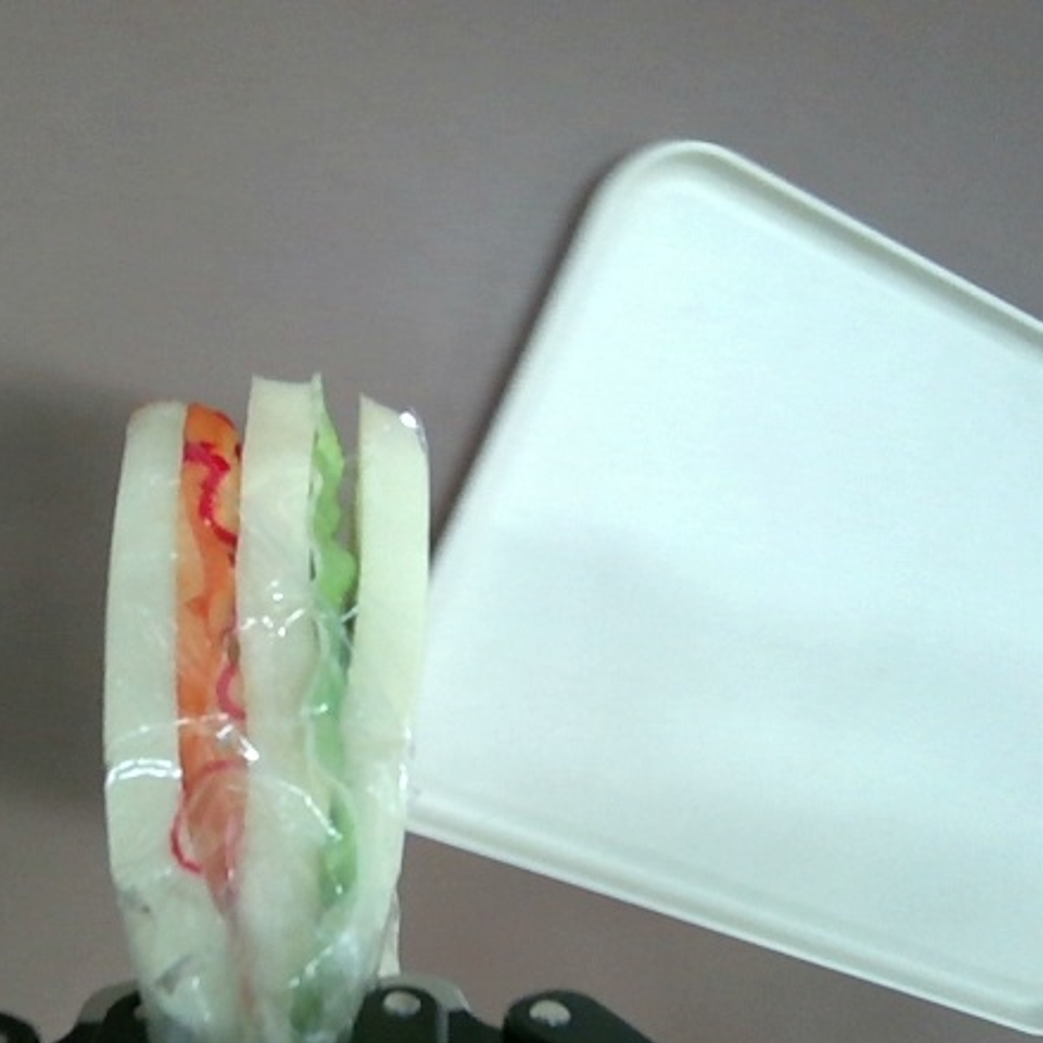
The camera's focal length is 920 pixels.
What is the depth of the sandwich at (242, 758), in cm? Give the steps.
Physical size ≈ 3.8 cm
Edge pixels: (105, 751), (406, 767)
Size in the image = sqrt((406 - 105)^2 + (767 - 751)^2) = 301 px
Depth = focal length * physical size / size in the image = 920 * 3.8 / 301 = 11.6 cm
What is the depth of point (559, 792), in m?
0.369
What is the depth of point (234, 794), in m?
0.113
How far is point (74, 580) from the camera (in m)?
0.329
